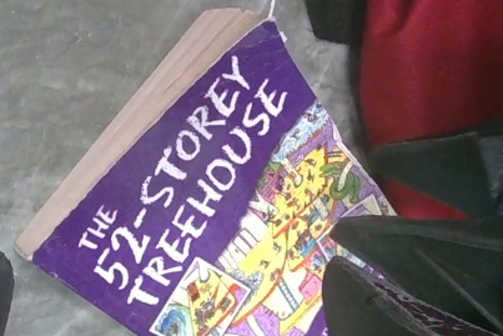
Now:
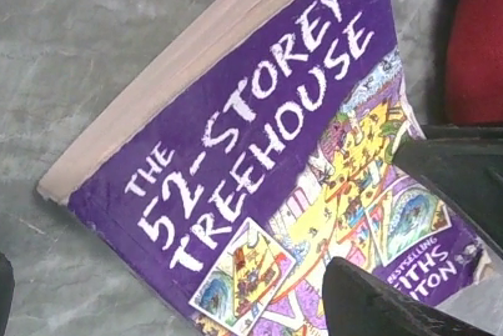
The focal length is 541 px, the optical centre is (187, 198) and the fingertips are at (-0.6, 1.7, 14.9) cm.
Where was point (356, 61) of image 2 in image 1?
[276, 118]
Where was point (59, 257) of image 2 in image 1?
[31, 294]
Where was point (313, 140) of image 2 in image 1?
[250, 187]
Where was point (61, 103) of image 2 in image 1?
[22, 165]
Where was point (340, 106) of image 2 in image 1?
[270, 157]
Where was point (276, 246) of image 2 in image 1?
[228, 279]
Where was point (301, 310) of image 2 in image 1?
[262, 331]
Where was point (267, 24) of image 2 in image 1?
[177, 102]
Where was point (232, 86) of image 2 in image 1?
[158, 154]
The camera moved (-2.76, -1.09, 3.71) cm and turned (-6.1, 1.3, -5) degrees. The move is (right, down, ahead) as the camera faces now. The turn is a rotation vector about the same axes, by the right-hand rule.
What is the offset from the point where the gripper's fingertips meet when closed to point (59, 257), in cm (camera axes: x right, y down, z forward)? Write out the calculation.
Match in image 1: (31, 294)
Lens distortion: small
With the camera's turn undone = (31, 294) rotated by (6.1, -1.3, 5) degrees = (14, 222)
Parallax in x = 14 - 59 = -45 px
Pixels from centre = 14 - 187 = -173 px
Depth = (focal length * move right - pixels from centre * move ahead) / parallax = (541 * (-2.76) - (-173) * 3.71) / (-45) = (-1493.16 - (-641.83)) / (-45) = -851.33 / (-45) = 18.9 cm
Right of the camera = (x - centre x) * depth / focal length = (59 - 187) * 18.9 / 541 = -4.5 cm
Down from the camera = (y - centre y) * depth / focal length = (257 - 198) * 18.9 / 541 = 2.1 cm
From the fingertips = (right, down, depth) - fingertips = (-4.5, 2.1, 18.9) - (-0.6, 1.7, 14.9) = (-3.9, 0.4, 4.0) cm
If I closed now, would that point be between the fingertips? no
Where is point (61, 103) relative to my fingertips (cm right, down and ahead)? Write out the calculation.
Match in image 1: (22, 165)
Lens distortion: small
With the camera's turn undone = (22, 165) rotated by (6.1, -1.3, 5) degrees = (12, 91)
Parallax in x = 12 - 61 = -49 px
Pixels from centre = 12 - 187 = -175 px
Depth = (focal length * move right - pixels from centre * move ahead) / parallax = (541 * (-2.76) - (-175) * 3.71) / (-49) = (-1493.16 - (-649.25)) / (-49) = -843.91 / (-49) = 17.2 cm
Right of the camera = (x - centre x) * depth / focal length = (61 - 187) * 17.2 / 541 = -4.0 cm
Down from the camera = (y - centre y) * depth / focal length = (103 - 198) * 17.2 / 541 = -3.0 cm
From the fingertips = (right, down, depth) - fingertips = (-4.0, -3.0, 17.2) - (-0.6, 1.7, 14.9) = (-3.4, -4.7, 2.3) cm
If I closed now, would that point be between the fingertips? no
